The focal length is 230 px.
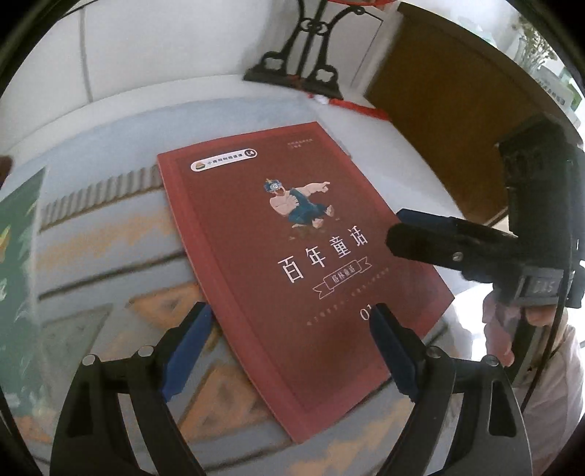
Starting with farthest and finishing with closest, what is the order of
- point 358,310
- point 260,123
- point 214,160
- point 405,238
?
point 260,123, point 214,160, point 358,310, point 405,238

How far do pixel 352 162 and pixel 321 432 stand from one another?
0.723 ft

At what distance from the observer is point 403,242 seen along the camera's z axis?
98 millimetres

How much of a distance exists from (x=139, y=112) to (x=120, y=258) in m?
0.188

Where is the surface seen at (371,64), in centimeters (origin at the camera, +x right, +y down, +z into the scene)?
(16.8, -37.1, 33.0)

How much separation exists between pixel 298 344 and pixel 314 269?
4.8 centimetres

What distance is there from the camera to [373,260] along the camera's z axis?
0.503ft

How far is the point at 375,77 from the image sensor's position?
0.352m

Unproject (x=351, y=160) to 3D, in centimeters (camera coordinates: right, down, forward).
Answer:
(5.9, -8.0, 20.1)

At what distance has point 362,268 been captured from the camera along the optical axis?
0.148 m

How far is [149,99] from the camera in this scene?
200 millimetres

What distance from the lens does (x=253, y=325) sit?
117mm

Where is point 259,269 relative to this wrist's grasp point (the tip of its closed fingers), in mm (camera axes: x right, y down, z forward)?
(-18, -20, 2)

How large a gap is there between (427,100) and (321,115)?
20.7cm

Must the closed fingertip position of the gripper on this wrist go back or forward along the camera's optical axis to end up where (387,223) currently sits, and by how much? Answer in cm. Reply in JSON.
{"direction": "forward", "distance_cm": 4.3}

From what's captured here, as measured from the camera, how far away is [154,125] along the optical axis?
0.178 metres

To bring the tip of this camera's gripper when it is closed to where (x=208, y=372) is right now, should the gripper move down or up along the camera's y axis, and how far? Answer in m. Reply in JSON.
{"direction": "down", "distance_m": 0.035}

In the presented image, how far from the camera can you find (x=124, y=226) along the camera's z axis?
12.6cm

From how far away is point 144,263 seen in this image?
0.120m

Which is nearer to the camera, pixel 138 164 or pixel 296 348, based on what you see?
pixel 296 348

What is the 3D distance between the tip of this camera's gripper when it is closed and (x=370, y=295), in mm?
55

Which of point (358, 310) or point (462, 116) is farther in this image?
point (462, 116)

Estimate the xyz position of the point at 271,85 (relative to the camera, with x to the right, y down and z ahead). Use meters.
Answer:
(-0.027, -0.234, 0.273)

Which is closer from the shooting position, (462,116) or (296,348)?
(296,348)

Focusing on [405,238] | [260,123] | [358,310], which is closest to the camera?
[405,238]

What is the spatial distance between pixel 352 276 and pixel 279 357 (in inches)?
2.76

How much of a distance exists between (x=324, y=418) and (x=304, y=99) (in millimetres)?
351
